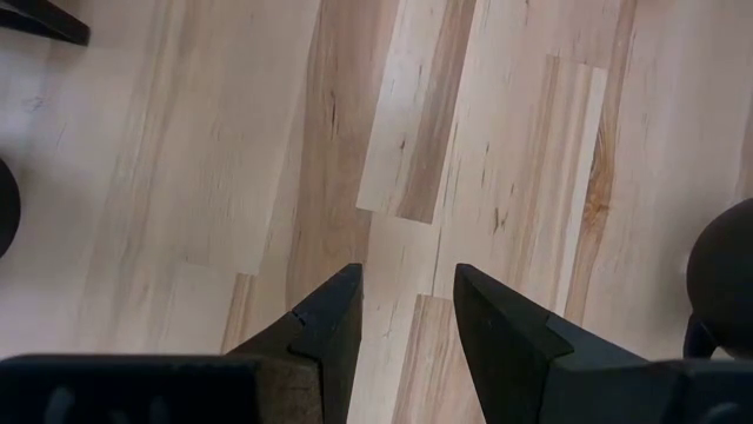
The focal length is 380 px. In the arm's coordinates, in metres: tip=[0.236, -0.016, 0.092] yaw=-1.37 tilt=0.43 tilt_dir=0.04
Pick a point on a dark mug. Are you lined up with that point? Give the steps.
Dark mug: at (720, 264)
Where the gripper would land: (385, 263)
Offset right in the image ≈ 0.167 m
Offset up in the image ≈ 0.000 m
Image right, in the arm's axes = (cos(yaw), sin(yaw)) = (cos(-1.37), sin(-1.37)) = (0.199, -0.980)
Image up, in the arm's axes = (-sin(yaw), cos(yaw)) = (0.980, 0.199)
Move = offset right × image right + offset up × image up = 0.167 × (0.199, -0.980) + 0.000 × (0.980, 0.199) = (0.033, -0.164) m
Target = tip + move = (0.236, -0.016) + (0.033, -0.164) = (0.269, -0.180) m
Length of the move = √(0.033² + (-0.164)²) = 0.167 m
Lined up (within 0.02 m)? 0.167 ≥ 0.02, so no
